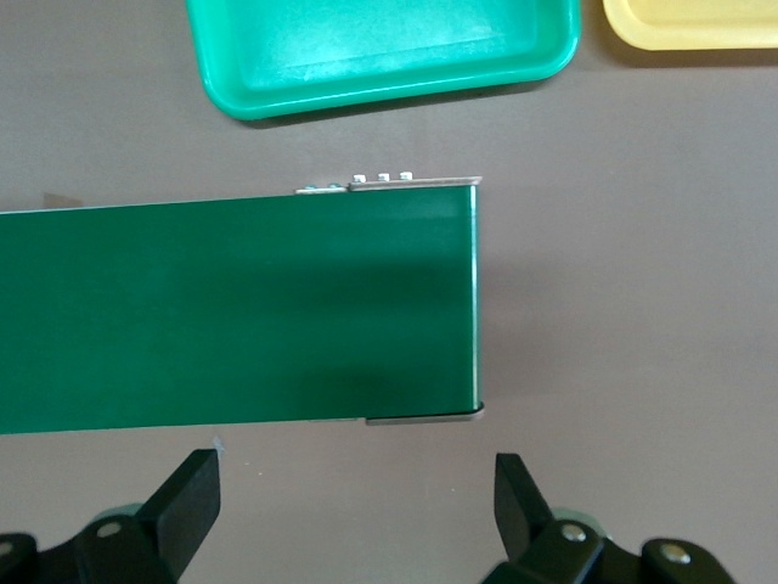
With 12 o'clock as straight ahead, which is closer to the direction of the yellow tray at (654,24) for a viewer in front of the camera looking back at it: 9 o'clock or 3 o'clock?
9 o'clock.
Suppose the image is cut down the middle and the two halves trade places. Would the part of the yellow tray at (654,24) then sit in the right-hand half?
No.
